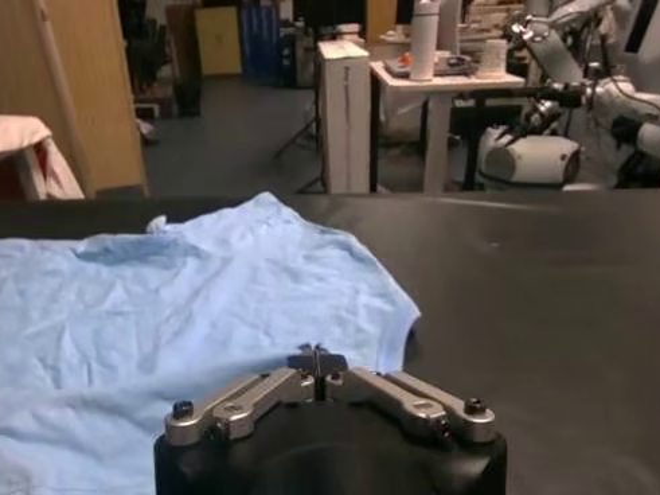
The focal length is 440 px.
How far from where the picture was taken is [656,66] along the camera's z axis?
4.979 ft

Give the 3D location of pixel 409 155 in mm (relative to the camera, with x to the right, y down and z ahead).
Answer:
(572, -672, 3303)

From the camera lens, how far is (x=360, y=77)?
1.144 m

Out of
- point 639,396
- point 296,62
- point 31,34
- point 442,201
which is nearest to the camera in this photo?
point 639,396

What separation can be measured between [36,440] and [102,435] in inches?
1.51

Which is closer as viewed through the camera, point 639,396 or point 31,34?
point 639,396

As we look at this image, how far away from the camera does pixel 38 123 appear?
1.079 metres

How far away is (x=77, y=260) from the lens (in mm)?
413

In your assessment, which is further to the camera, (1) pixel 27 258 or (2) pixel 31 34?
(2) pixel 31 34

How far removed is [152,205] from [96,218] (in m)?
0.067

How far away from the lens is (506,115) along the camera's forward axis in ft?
10.095

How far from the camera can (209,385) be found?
27.4 cm

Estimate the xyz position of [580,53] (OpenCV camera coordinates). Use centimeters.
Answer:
(133.5, -104.1, 249.0)

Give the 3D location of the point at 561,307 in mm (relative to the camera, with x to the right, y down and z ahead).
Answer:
(176, 46, 352)

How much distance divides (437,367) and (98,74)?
2.503 metres

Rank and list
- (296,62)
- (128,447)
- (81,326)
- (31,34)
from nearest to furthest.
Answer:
(128,447), (81,326), (31,34), (296,62)

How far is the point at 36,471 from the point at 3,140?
39.48 inches

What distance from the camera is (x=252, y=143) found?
3.739 metres

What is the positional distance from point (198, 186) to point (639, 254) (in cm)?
276.3

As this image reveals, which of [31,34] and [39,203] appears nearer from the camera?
[39,203]

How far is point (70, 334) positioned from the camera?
0.318 meters

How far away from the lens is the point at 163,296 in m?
0.361

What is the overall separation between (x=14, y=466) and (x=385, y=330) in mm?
238
